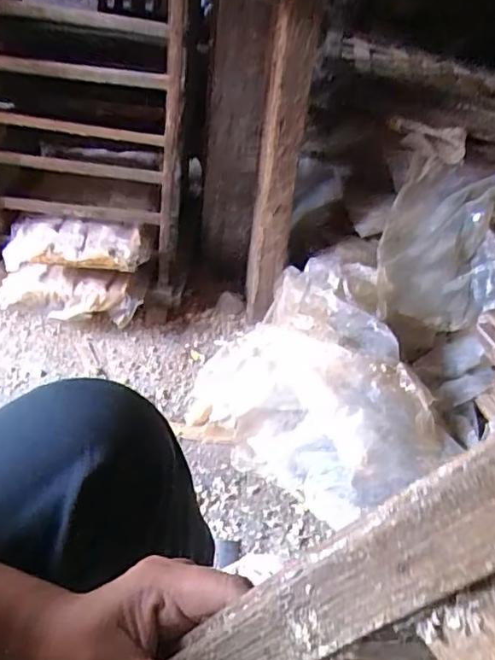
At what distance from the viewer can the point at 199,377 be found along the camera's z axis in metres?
1.14

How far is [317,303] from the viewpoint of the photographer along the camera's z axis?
3.692 feet

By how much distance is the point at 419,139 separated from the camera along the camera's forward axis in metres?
1.12

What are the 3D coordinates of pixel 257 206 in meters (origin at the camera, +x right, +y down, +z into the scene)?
(0.018, -0.233, 1.142)

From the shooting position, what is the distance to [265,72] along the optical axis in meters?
1.02

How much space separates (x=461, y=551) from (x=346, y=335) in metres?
0.91

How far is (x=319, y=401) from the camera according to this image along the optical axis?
99.8 cm

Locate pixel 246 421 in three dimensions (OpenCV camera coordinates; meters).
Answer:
(-0.002, 0.156, 1.019)

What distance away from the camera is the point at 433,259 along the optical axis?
122.7cm

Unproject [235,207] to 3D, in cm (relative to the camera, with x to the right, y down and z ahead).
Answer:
(-2.7, -26.1, 128.7)

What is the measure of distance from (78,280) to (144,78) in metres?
0.40

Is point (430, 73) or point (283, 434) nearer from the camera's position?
point (283, 434)

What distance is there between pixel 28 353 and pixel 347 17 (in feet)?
4.04

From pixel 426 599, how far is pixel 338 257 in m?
1.13

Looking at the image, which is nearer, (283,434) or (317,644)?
(317,644)

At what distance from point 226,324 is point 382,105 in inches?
20.87

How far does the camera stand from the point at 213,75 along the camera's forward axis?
107.4 cm

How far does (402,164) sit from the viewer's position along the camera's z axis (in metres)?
1.15

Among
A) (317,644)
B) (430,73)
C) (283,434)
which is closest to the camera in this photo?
(317,644)

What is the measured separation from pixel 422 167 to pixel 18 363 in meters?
0.85

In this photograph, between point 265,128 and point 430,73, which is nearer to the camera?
point 265,128

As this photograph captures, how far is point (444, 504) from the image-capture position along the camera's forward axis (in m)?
0.16

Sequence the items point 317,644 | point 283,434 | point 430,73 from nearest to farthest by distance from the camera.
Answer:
point 317,644 < point 283,434 < point 430,73
